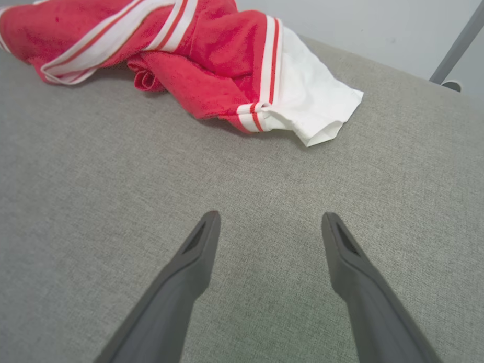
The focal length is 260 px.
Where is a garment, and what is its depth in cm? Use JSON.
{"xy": [184, 44], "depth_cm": 22.1}
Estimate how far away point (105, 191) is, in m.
0.20
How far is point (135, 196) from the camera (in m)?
0.20
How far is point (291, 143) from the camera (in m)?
0.24
